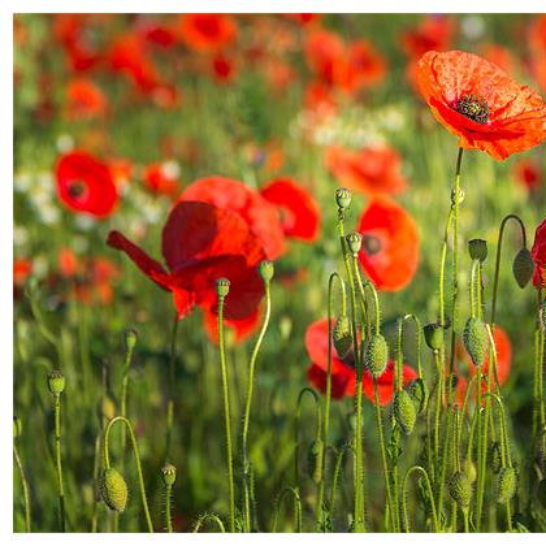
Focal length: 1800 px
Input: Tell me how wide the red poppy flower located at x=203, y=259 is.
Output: 7.0cm
